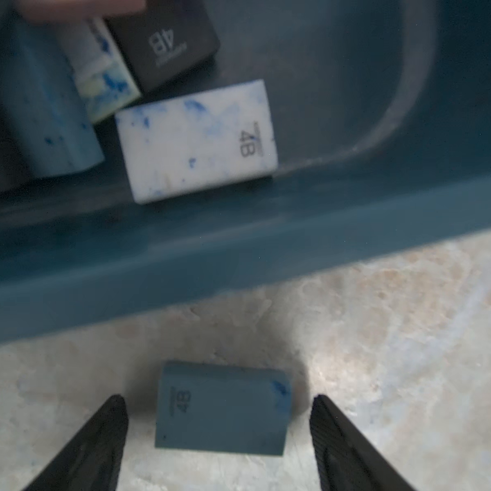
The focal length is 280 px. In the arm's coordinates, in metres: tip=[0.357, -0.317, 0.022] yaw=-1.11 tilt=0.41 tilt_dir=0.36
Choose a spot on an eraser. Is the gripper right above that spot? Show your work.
Eraser: pixel (223, 408)
Where the gripper would land: (221, 405)
Offset right in the image ≈ 0.000 m
Offset up in the image ≈ 0.002 m
Image right, in the arm's axes = (cos(yaw), sin(yaw)) = (cos(-1.11), sin(-1.11)) = (0.445, -0.896)
Image up, in the arm's axes = (-sin(yaw), cos(yaw)) = (0.896, 0.445)
Move = offset right · image right + offset up · image up = 0.000 · (0.445, -0.896) + 0.002 · (0.896, 0.445) = (0.002, 0.001) m
Goal = tip + move = (0.357, -0.317) + (0.002, 0.001) = (0.359, -0.316) m
Distance to move = √(0.002² + 0.001²) = 0.002 m
Lined up (within 0.02 m)? 0.002 < 0.02, so yes
